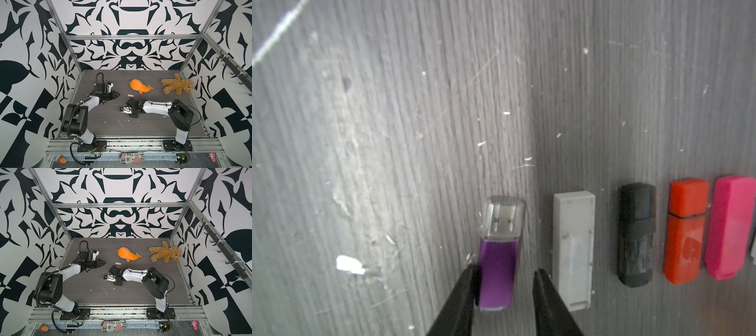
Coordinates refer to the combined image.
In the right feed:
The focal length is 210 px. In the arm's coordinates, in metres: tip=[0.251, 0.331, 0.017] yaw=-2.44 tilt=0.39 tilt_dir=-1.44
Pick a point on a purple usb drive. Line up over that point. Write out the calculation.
Purple usb drive: at (499, 259)
Going straight down, the gripper lands at: (509, 278)
Offset right in the image ≈ -0.006 m
Offset up in the image ≈ 0.012 m
Image right, in the arm's axes = (cos(yaw), sin(yaw)) = (cos(-2.44), sin(-2.44)) = (-0.764, -0.645)
Image up, in the arm's axes = (-sin(yaw), cos(yaw)) = (0.645, -0.764)
Move = offset right × image right + offset up × image up = -0.006 × (-0.764, -0.645) + 0.012 × (0.645, -0.764) = (0.012, -0.005) m
Target = tip + move = (0.251, 0.331) + (0.012, -0.005) = (0.263, 0.326) m
Distance to move = √(0.012² + (-0.005)²) = 0.013 m
Lined up before moving (within 0.02 m)? 0.013 < 0.02, so yes
